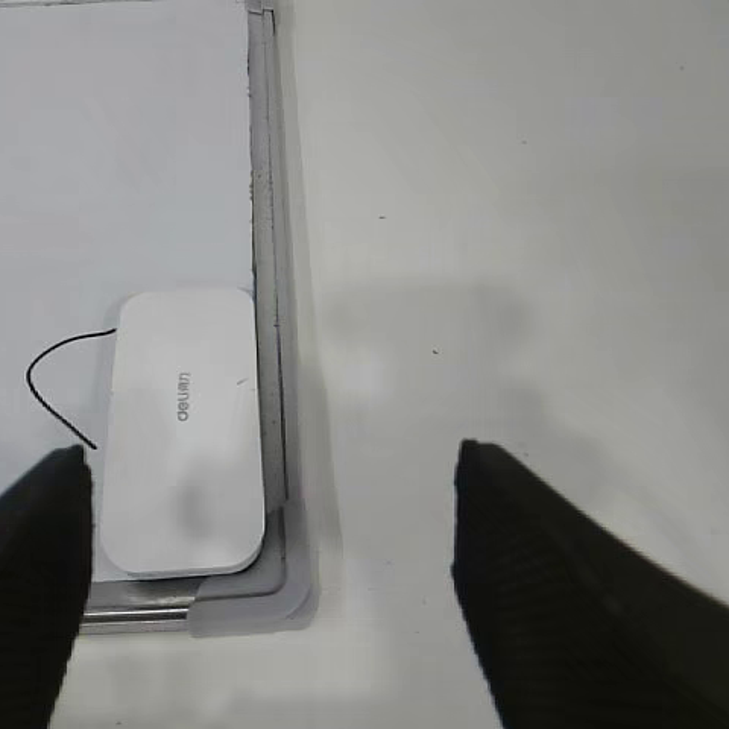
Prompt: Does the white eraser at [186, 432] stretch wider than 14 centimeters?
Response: No

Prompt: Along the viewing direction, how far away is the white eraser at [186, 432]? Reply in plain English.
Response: Its depth is about 29.4 centimeters.

